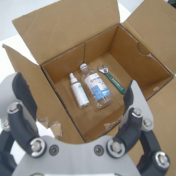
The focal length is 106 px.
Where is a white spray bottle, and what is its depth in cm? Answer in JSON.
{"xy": [78, 92], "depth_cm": 34.9}
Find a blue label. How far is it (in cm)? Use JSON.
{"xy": [97, 88], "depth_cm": 34.3}
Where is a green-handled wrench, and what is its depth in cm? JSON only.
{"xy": [115, 82], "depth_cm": 38.5}
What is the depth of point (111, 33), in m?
0.340
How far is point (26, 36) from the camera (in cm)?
23.4
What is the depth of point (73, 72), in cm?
40.8
